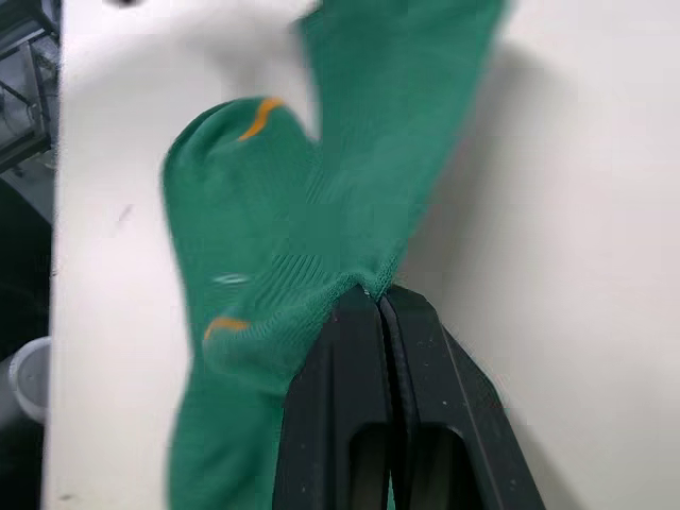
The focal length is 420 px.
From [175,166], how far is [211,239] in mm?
53

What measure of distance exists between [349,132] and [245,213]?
0.06m

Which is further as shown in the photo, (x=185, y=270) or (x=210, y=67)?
(x=210, y=67)

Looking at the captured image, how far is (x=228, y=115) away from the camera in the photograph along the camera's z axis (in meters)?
0.21

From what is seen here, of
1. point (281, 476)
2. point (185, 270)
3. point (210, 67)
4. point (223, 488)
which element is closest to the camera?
point (281, 476)

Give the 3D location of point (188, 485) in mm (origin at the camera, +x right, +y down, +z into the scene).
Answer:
(-47, 72, 128)

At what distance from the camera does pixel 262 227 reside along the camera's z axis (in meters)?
0.17

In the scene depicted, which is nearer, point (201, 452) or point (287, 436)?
point (287, 436)

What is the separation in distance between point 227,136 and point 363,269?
13.8cm

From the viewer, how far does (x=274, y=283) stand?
0.15 m

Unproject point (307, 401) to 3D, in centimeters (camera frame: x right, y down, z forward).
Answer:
(-0.5, 2.2, 6.3)

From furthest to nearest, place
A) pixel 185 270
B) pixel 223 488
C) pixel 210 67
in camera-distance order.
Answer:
pixel 210 67, pixel 185 270, pixel 223 488

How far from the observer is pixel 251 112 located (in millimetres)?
209

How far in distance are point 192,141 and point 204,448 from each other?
5.63 inches

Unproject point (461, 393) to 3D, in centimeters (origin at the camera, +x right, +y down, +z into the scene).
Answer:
(1.8, 2.1, 6.2)

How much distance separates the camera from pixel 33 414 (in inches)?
11.76

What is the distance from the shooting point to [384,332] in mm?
76

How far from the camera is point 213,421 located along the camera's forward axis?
13.2cm

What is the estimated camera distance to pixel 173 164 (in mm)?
207

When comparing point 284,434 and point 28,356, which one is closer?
point 284,434

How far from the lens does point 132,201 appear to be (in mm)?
224

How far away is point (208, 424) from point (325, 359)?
0.09 metres

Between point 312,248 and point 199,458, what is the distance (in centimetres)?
7.6
